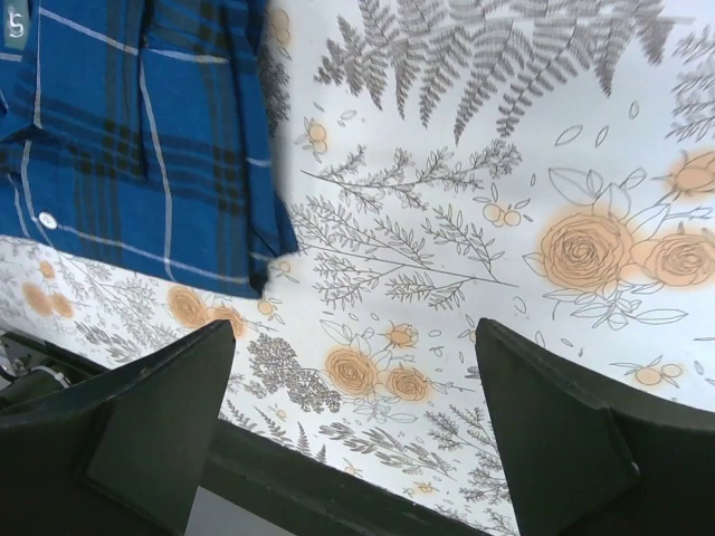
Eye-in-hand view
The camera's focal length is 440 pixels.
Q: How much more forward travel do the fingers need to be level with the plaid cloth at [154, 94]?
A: 155 mm.
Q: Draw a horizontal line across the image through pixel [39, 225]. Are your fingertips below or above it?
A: Below.
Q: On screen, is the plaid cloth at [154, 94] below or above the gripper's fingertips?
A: Above.
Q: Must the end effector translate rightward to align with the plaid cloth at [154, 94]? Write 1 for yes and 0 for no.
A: 0
